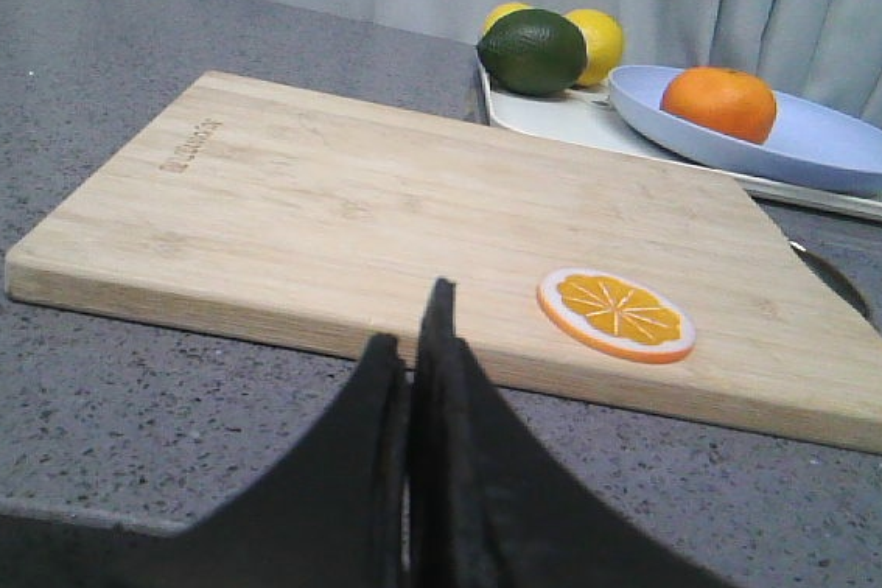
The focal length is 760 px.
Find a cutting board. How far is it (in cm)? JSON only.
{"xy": [276, 213], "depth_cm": 31.1}
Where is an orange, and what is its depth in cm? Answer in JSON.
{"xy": [725, 100], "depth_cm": 51.9}
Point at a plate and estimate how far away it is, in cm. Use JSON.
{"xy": [801, 143], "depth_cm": 63.2}
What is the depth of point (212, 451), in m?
0.209
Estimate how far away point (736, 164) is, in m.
0.503
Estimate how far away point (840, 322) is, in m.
0.325
